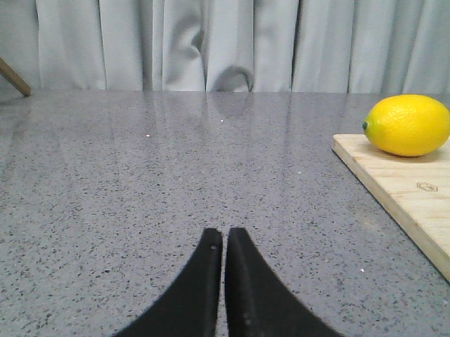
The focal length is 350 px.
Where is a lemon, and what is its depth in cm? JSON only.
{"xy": [409, 126], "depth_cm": 34.0}
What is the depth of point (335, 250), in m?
0.256
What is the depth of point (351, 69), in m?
0.729
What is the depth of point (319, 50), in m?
0.692
